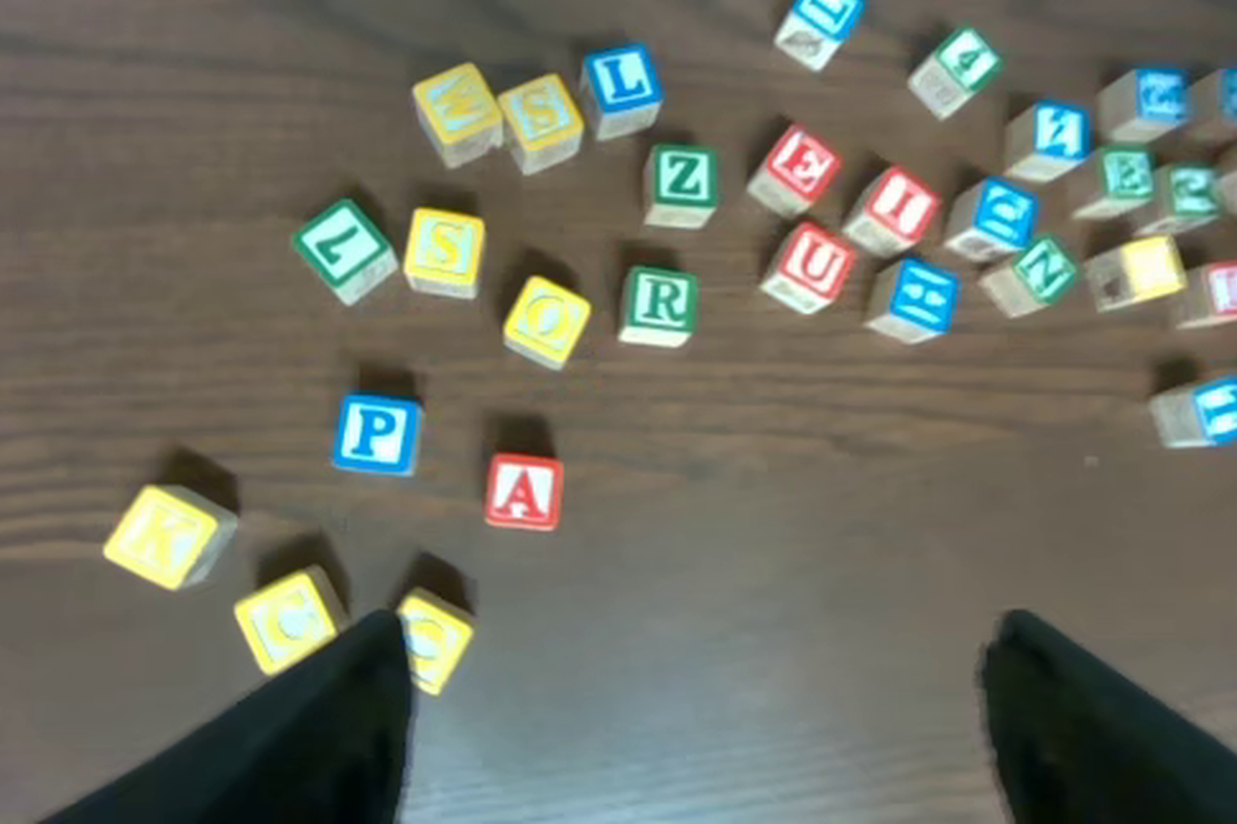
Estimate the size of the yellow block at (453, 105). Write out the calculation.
Actual size ≈ 3.1 cm
Opposite edges: (427, 119), (489, 88)
Size in pixels = √((489 - 427)² + (119 - 88)²) = 69 px
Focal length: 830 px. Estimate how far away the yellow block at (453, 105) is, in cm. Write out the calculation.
Distance from the camera = focal length · actual size / size in pixels = 830 · 3.1 / 69 = 37.3 cm
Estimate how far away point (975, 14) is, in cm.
47.3
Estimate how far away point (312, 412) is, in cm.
36.5
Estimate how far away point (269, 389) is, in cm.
36.3
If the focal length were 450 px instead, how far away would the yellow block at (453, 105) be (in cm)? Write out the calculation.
Distance from the camera = focal length · actual size / size in pixels = 450 · 3.1 / 69 = 20.2 cm
